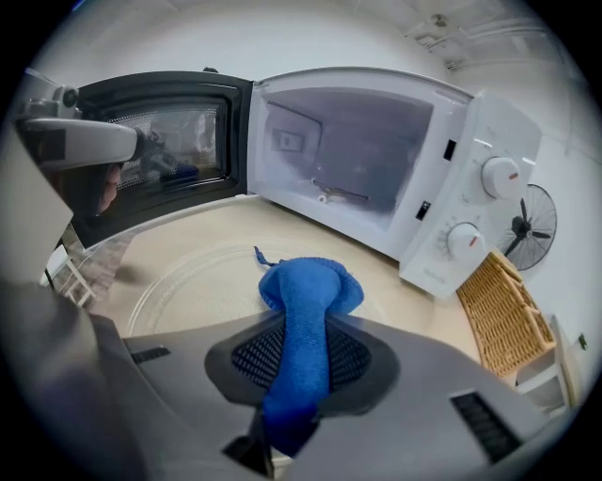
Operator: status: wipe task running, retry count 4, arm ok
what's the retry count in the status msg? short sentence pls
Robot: The retry count is 4.
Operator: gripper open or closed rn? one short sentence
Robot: The gripper is closed on the cloth.
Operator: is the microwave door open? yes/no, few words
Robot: Yes, it's wide open.
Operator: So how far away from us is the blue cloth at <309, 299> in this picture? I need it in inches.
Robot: About 3.9 inches from the camera.
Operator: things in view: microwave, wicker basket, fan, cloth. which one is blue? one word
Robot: Cloth
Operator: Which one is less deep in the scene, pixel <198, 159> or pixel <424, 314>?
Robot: Pixel <424, 314>.
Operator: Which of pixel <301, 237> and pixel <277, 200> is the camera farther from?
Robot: Pixel <277, 200> is the farther one.
